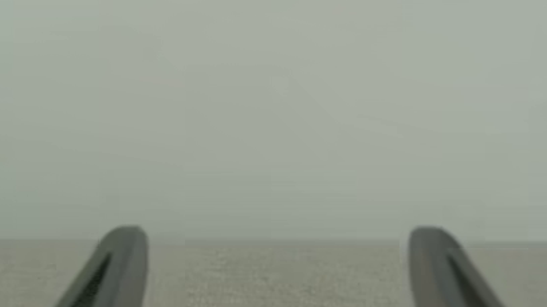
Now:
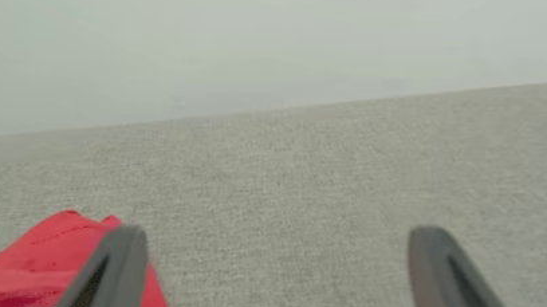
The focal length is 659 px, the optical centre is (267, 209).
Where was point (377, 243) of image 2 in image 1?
out of view
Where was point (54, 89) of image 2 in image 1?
[178, 199]
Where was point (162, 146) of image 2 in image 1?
[283, 266]
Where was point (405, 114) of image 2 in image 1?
[494, 260]
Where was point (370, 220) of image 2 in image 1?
out of view
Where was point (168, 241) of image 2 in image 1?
out of view
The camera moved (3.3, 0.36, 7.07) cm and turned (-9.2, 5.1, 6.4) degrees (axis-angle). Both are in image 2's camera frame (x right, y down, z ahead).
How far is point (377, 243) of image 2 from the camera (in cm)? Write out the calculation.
Same point in image 1: out of view, so can't triangulate
Estimated depth ~ 29.0 cm
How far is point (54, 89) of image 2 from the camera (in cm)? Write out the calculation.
Same point in image 1: (178, 199)
Lens distortion: small
Corrected for the turn = (178, 199) rotated by (9.2, -5.1, -6.4) degrees = (109, 105)
Disparity in x = 109 - 54 = 55 px
Pixels from centre = 109 - 267 = -158 px
Depth = (focal length * move right - pixels from centre * move ahead) / disparity = (659 * 3.3 - (-158) * 7.07) / 55 = (2174.7 - (-1117.06)) / 55 = 3291.76 / 55 = 59.9 cm
